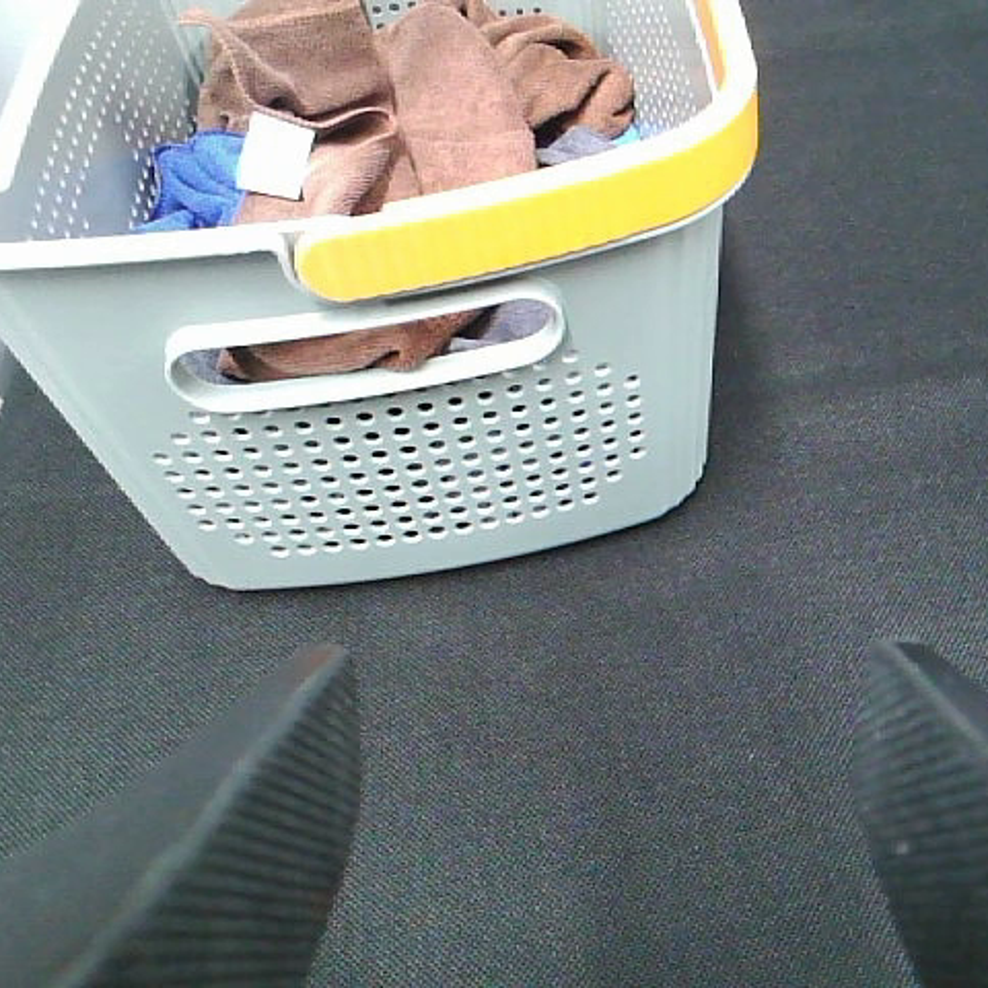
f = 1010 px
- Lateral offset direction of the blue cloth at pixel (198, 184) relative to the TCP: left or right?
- Left
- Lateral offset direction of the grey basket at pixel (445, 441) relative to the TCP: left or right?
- Left
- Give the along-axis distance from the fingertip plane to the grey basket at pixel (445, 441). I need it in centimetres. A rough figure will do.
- About 24 cm
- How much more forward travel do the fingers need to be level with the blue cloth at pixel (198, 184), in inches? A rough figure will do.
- About 16 in
